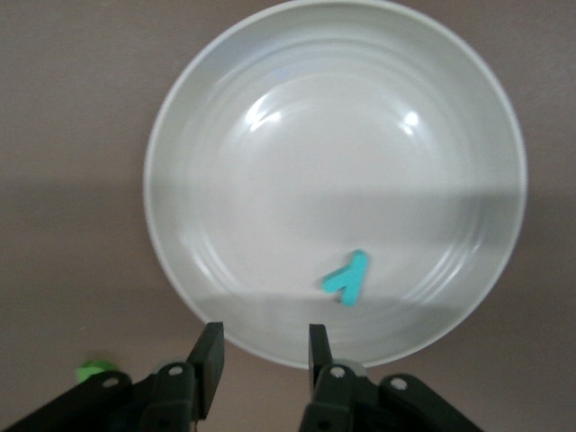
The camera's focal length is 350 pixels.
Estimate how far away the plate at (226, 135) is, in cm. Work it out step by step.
True size ≈ 19.8 cm
Edges: (143, 184), (526, 184)
Apparent size = 526 - 143 = 383 px
Depth = focal length × true size / apparent size = 350 × 19.8 / 383 = 18.1 cm
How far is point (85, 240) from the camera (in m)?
0.224
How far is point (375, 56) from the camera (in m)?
0.179
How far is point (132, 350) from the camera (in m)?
0.241
